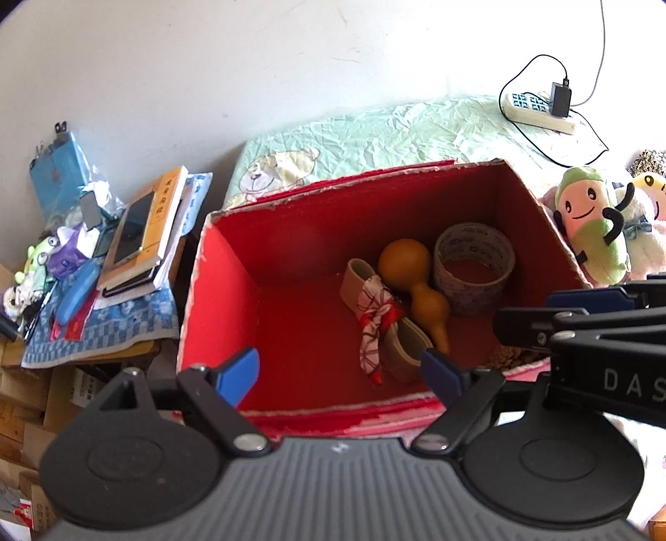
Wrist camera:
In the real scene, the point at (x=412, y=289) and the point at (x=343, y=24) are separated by 51.7 cm, point to point.
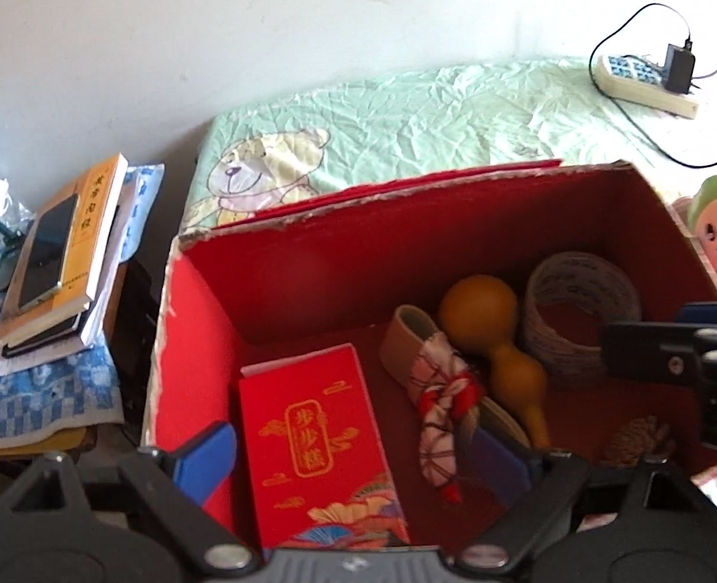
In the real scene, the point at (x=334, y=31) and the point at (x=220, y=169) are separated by 25.1 cm, point to point.
